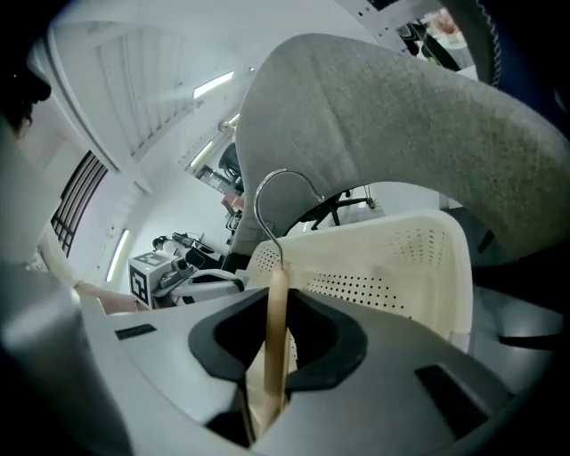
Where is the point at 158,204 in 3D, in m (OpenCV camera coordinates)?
(-3.083, -0.485, 2.594)

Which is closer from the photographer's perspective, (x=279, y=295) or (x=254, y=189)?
(x=279, y=295)

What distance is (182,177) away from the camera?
118.84 inches

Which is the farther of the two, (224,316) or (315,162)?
(315,162)

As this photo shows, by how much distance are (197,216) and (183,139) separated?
2.216m

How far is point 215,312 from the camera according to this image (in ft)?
0.204

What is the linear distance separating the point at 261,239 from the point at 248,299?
0.848ft

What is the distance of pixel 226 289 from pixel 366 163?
0.890 ft

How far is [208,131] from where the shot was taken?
373.8 centimetres

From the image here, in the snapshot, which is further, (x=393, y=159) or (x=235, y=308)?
(x=393, y=159)

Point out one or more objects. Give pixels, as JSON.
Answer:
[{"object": "hanger", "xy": [277, 295]}]

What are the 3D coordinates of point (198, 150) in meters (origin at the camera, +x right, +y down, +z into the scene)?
(-2.776, -2.421, 3.646)

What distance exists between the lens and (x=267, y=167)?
27.4cm

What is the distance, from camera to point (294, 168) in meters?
0.259

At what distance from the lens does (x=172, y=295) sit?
0.149 meters

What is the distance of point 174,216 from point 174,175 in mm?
1194

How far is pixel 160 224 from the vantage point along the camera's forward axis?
8.386 feet

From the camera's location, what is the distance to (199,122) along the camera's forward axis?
2.892 meters
